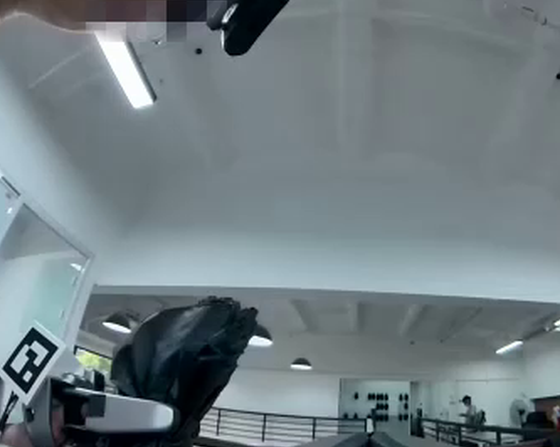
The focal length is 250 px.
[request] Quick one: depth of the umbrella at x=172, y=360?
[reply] 0.24 m
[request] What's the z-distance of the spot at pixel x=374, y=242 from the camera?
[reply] 2.03 m
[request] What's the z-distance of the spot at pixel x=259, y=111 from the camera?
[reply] 2.72 m
